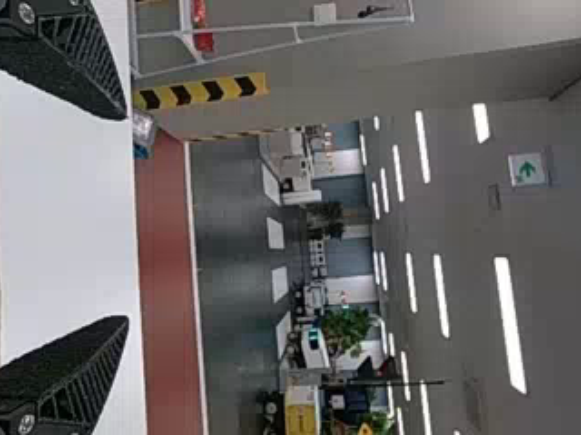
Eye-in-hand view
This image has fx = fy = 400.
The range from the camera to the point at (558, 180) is 2795 mm.
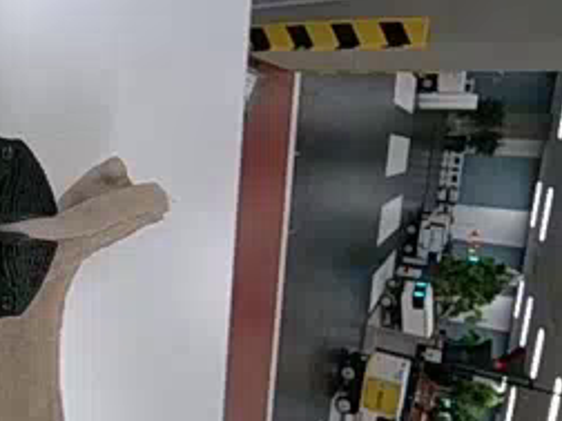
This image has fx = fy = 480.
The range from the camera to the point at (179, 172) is 399 mm.
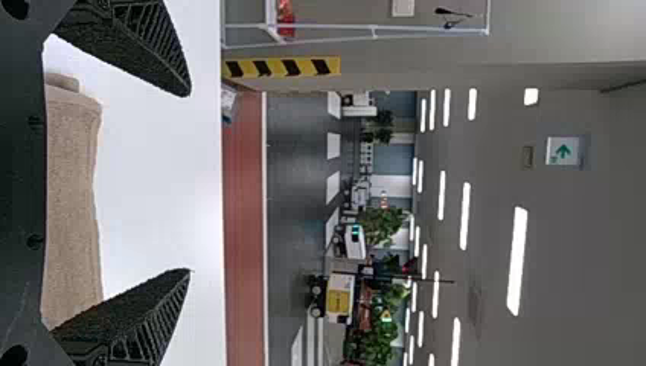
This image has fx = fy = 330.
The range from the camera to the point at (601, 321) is 2393 mm.
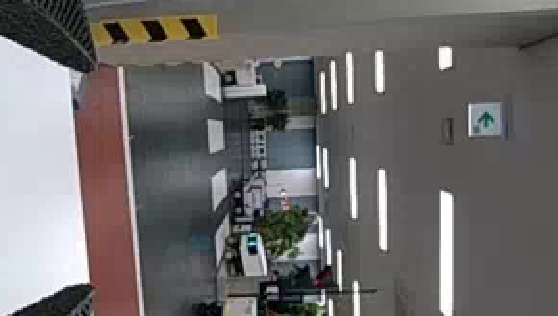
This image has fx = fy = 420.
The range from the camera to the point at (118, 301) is 2829 mm.
